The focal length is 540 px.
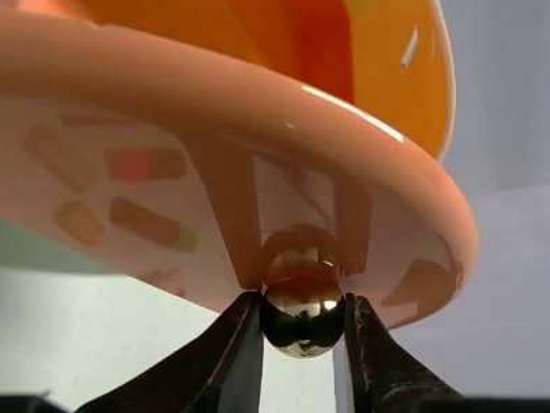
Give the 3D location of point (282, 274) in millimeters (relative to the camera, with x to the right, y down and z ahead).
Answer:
(2, 18, 143)

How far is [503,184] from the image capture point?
0.931 meters

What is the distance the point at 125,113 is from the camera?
8.1 cm

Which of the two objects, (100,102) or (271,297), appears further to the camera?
(271,297)

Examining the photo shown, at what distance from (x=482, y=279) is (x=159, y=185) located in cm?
90.0

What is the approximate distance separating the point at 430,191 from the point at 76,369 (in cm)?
31.4

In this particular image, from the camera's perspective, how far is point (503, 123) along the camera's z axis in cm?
76.8

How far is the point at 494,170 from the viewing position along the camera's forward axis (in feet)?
2.910

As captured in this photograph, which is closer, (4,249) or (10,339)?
(4,249)

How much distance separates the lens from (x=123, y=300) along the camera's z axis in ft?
1.344

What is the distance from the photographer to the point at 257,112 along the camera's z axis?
0.264ft

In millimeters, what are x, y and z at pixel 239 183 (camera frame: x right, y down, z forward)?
(-6, -4, 99)

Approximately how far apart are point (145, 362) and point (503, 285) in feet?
2.233

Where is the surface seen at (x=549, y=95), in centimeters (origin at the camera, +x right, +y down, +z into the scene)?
(36.8, -14.9, 70.7)

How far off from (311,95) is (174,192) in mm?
36

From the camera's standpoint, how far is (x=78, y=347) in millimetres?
356

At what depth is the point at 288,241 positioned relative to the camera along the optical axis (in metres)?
0.123

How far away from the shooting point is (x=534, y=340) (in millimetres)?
838

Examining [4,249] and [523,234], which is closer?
[4,249]

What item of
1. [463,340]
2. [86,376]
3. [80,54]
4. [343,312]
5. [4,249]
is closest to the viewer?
[80,54]

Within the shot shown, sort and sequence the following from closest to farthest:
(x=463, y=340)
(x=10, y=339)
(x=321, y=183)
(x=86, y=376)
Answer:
(x=321, y=183) → (x=10, y=339) → (x=86, y=376) → (x=463, y=340)

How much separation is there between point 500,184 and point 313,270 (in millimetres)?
887

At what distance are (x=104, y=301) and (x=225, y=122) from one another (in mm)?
338
